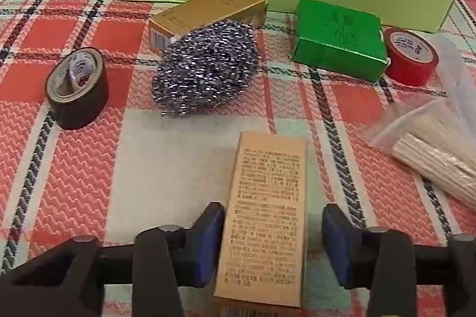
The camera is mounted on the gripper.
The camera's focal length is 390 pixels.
Pretend the robot grabs the steel scourer and brings it to the red tape roll at pixel (411,49). Does the gripper carry it left or right in the frame?
A) left
B) right
B
Toward the black tape roll at pixel (77,88), does the tan box at pixel (264,215) need to move up or down in the image?
A) down
B) up
B
In camera depth, does carrying the black tape roll at pixel (77,88) to the red tape roll at pixel (411,49) take it farther from the lens or closer to the lens?
A) closer
B) farther
B
If the black tape roll at pixel (77,88) were picked up and set down at the tan box at pixel (264,215), which way would it have moved across the image: left or right?
A) left
B) right
B
Is the tan box at pixel (264,215) too wide for the jaws at an opening of 60 millimetres?
A) Yes
B) No
B
Okay, so there's the red tape roll at pixel (411,49). Is the tan box at pixel (264,215) closer to the camera than that, or farther?
A) farther
B) closer
B
